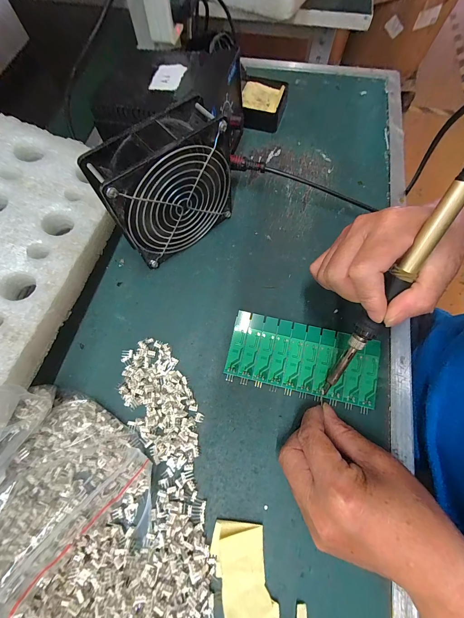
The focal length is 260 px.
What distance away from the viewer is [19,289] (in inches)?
9.70

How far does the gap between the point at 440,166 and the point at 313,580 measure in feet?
6.482

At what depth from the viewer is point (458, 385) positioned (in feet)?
0.850

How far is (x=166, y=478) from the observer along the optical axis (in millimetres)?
224

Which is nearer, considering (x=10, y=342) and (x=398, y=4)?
(x=10, y=342)

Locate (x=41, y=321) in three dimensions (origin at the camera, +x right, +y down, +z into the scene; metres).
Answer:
(-0.155, 0.010, 0.215)

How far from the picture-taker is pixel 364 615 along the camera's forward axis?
0.193 metres

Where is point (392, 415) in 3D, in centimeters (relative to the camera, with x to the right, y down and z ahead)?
(14.6, 9.7, 24.2)

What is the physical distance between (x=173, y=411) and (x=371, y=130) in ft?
1.456

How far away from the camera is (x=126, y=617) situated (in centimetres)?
18.5

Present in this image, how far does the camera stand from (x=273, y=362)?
0.253 metres

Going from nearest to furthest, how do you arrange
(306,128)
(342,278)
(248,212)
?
(342,278)
(248,212)
(306,128)

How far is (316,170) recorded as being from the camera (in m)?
0.344

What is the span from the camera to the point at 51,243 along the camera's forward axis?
0.243 meters

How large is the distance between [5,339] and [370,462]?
284 millimetres

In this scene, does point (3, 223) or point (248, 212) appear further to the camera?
point (248, 212)

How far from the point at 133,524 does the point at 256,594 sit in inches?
4.13

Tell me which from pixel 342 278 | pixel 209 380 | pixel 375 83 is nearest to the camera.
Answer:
pixel 342 278

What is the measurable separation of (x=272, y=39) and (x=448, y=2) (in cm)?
125.5

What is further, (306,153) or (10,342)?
(306,153)

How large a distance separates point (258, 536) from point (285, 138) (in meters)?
0.445

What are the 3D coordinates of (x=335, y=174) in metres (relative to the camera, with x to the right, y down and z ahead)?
(0.134, -0.174, 0.342)

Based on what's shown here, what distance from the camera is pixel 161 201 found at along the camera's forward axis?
23.0 centimetres
